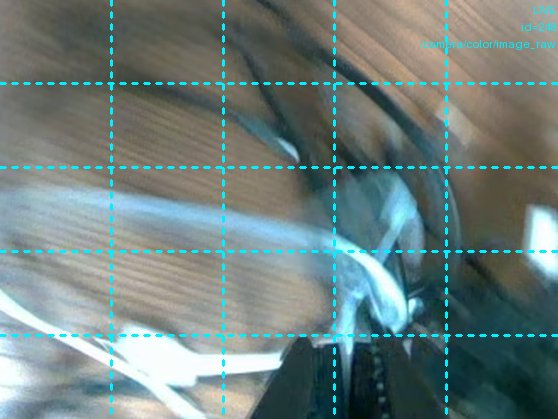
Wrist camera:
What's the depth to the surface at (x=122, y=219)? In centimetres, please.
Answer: It's roughly 24.6 cm from the lens.
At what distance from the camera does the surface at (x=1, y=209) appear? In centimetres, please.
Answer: I'd say 22.4 cm.
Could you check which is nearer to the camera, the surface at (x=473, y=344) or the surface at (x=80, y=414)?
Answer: The surface at (x=473, y=344), by the look of it.
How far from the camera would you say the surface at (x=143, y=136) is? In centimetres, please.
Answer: 24.6 cm, roughly.
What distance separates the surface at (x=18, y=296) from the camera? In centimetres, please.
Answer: Estimated at 23.0 cm.
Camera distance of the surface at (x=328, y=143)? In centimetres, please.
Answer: The depth is 29.1 cm.
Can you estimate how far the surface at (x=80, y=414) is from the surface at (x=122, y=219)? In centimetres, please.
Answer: Close to 8.3 cm.
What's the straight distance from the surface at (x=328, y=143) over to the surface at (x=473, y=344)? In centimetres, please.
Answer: roughly 13.0 cm
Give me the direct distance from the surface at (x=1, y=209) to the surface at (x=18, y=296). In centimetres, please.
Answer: The distance is about 3.5 cm.
